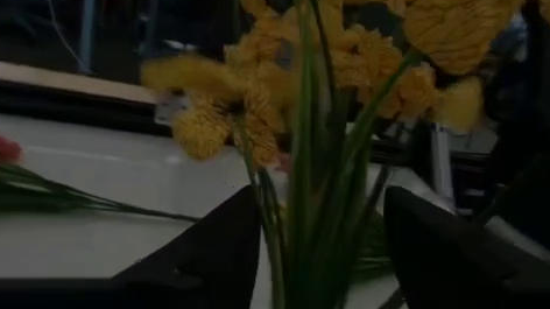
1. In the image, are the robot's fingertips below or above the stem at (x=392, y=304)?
above
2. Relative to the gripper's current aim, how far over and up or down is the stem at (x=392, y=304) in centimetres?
right: 8.6 centimetres; down: 22.1 centimetres
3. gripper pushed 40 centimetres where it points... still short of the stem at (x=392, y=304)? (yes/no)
no
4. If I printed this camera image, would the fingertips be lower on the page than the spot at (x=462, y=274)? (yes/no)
no
